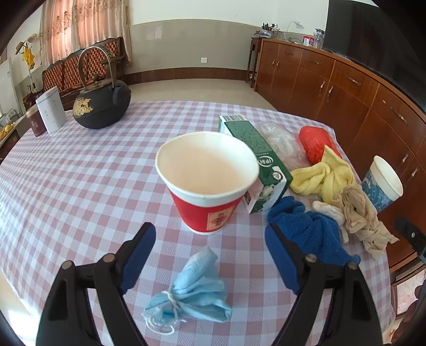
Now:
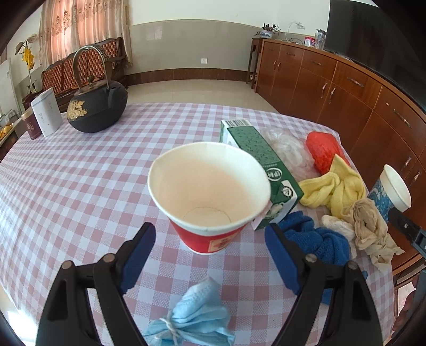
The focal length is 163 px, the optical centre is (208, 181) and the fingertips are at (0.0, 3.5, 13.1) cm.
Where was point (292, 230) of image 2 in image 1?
[284, 212]
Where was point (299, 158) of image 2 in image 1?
[291, 149]
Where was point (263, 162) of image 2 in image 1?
[255, 151]
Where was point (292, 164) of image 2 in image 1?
[284, 155]
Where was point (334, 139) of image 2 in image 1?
[326, 133]
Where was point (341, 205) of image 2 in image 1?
[331, 192]
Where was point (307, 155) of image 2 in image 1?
[299, 146]
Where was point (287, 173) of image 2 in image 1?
[278, 161]
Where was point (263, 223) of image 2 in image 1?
[257, 206]
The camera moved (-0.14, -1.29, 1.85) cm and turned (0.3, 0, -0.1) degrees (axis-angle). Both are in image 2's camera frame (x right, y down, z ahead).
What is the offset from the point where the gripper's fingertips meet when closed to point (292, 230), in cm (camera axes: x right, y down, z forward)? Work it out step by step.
Match in image 1: (284, 212)
Lens distortion: too large to triangulate
Estimated depth ~ 13.6 cm
Right of the camera ~ 8.1 cm
Down from the camera ~ 4.7 cm
Offset = (right, down, depth) - fingertips = (8.1, 4.7, 13.6) - (0.0, 3.5, 13.1) = (8.1, 1.2, 0.5) cm
Would the fingertips close on that exact spot? no
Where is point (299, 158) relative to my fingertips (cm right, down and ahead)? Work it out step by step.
Match in image 1: (291, 149)
Lens distortion: too large to triangulate
Estimated depth ~ 17.1 cm
Right of the camera ~ 11.0 cm
Down from the camera ~ -2.7 cm
Offset = (right, down, depth) - fingertips = (11.0, -2.7, 17.1) - (0.0, 3.5, 13.1) = (11.0, -6.2, 4.0) cm
Would the fingertips close on that exact spot? no
